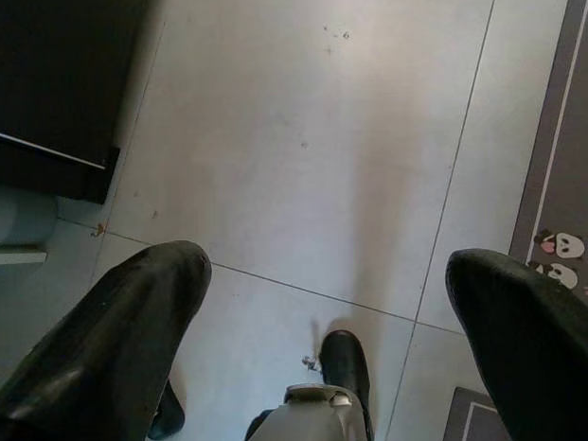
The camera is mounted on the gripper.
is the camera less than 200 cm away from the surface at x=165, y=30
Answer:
yes
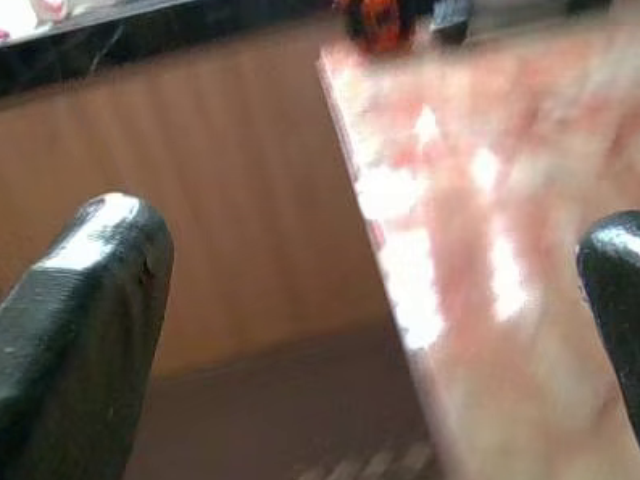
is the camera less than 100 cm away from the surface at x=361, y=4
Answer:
yes
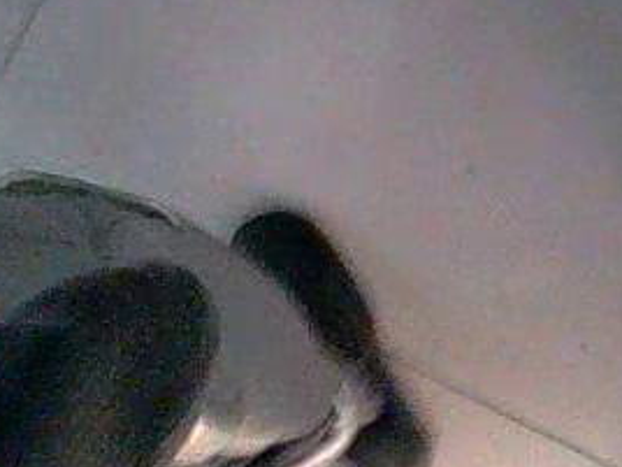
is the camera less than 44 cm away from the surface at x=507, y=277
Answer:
no
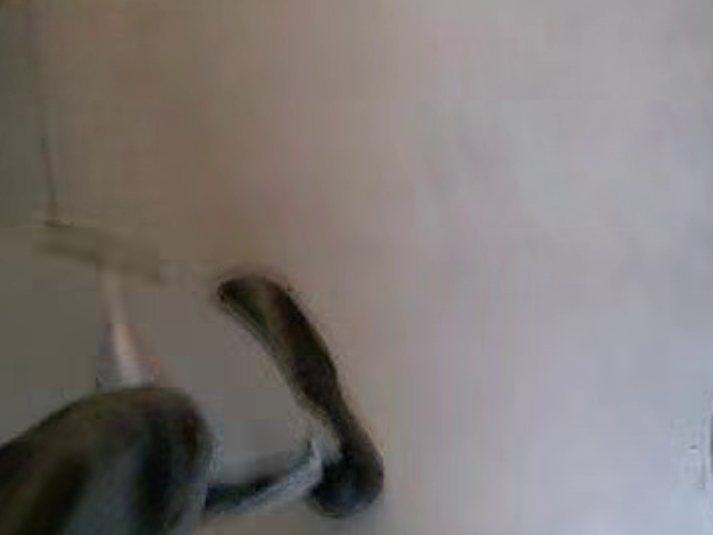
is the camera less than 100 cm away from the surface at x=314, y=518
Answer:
yes
